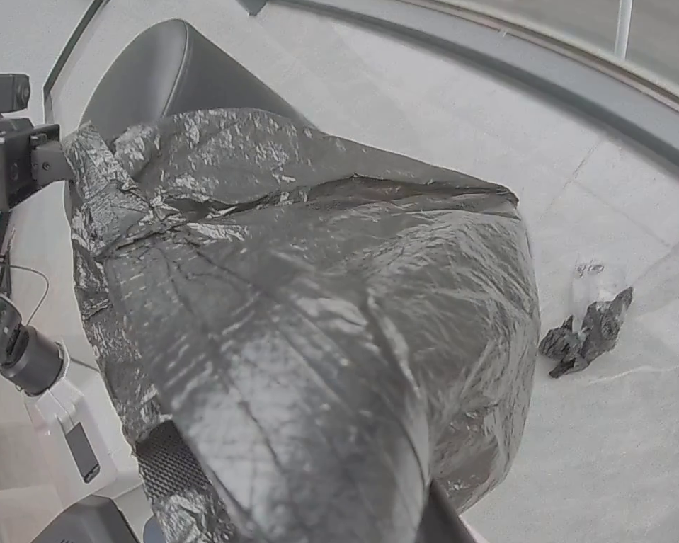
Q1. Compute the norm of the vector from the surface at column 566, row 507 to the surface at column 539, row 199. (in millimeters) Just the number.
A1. 504

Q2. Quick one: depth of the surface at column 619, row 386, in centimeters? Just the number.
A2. 43.6

